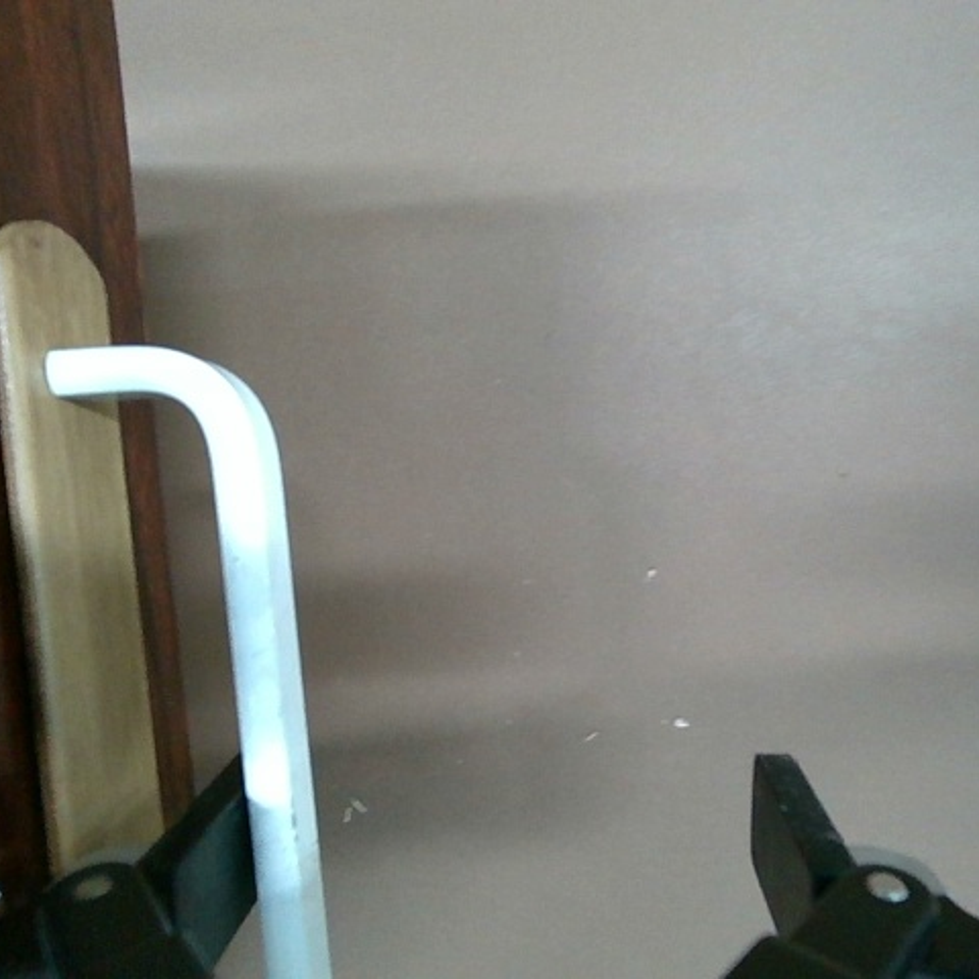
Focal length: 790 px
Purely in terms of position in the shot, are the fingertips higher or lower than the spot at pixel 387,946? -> Higher.
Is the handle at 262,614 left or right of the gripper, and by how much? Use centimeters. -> Left by 3.7 cm.
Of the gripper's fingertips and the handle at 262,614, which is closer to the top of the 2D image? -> The handle at 262,614.
